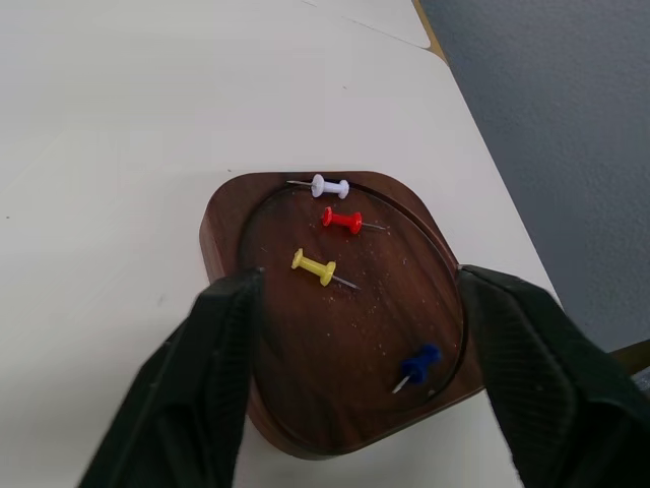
- viewer distance to the dark brown tray located at x=335, y=305: 15 centimeters
- viewer distance to the surface at x=361, y=311: 15 centimeters
- viewer distance to the surface at x=321, y=374: 13 centimeters
- viewer distance to the surface at x=551, y=161: 46 centimeters
- viewer distance to the surface at x=432, y=223: 20 centimeters
